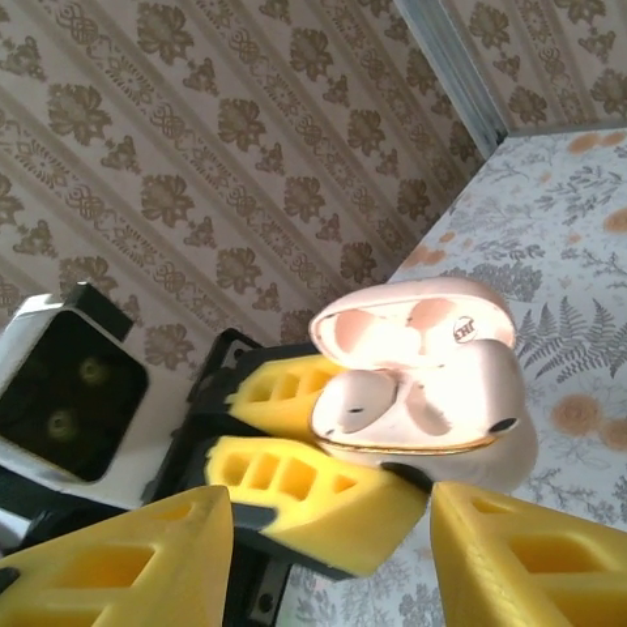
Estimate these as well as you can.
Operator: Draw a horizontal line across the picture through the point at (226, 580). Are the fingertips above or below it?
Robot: above
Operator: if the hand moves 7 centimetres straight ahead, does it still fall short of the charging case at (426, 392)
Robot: no
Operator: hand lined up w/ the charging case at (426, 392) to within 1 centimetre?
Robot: no
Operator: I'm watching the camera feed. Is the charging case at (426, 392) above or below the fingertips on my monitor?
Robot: above
